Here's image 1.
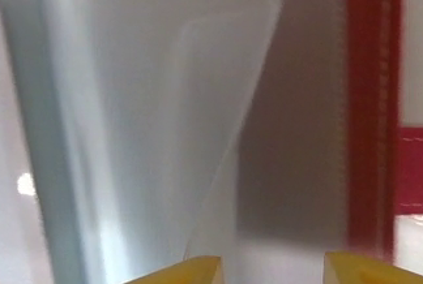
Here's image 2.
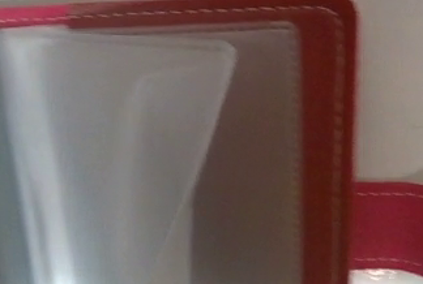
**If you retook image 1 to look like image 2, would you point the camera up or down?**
up

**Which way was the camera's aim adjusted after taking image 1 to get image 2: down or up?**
up

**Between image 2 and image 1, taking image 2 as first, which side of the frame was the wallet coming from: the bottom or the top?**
the bottom

